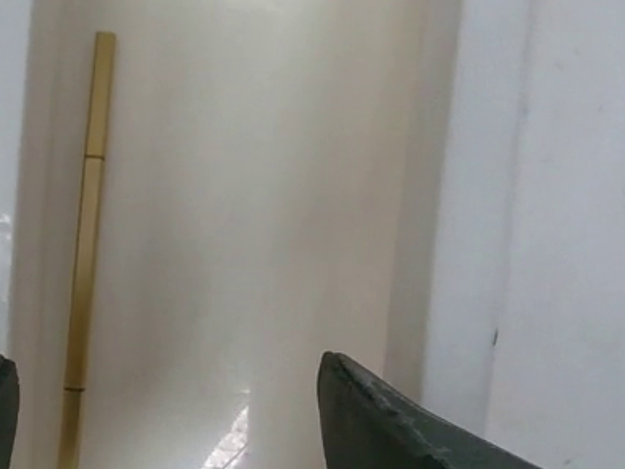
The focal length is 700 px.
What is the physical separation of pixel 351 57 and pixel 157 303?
105 millimetres

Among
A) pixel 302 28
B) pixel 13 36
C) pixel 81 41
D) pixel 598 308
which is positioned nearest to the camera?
pixel 13 36

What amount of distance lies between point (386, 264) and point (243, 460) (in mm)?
81

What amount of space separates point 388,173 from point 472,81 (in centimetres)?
8.6

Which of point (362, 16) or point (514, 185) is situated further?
point (362, 16)

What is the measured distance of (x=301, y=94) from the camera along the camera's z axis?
24.0 cm

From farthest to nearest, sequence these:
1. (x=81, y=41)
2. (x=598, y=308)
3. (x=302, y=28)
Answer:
(x=302, y=28)
(x=81, y=41)
(x=598, y=308)

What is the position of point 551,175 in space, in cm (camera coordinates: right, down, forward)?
(5.4, -1.3, 17.6)

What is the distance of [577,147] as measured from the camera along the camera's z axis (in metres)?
0.178

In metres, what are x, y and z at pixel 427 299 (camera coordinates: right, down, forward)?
(0.024, 0.014, 0.159)

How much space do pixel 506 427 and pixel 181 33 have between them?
0.502ft

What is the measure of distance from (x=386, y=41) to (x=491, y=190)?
10.3 cm

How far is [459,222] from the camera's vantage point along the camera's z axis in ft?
0.525

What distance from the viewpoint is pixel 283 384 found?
0.766 ft

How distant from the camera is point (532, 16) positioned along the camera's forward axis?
0.546 feet

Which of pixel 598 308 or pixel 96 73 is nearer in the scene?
pixel 598 308

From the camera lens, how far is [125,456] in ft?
0.711

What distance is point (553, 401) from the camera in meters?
0.175

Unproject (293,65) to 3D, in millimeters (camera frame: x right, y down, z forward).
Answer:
(-7, -56, 239)

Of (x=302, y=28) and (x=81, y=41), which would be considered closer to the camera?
(x=81, y=41)

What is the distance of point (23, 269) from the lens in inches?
6.32

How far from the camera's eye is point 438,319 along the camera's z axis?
0.518 ft

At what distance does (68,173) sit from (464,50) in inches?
4.86
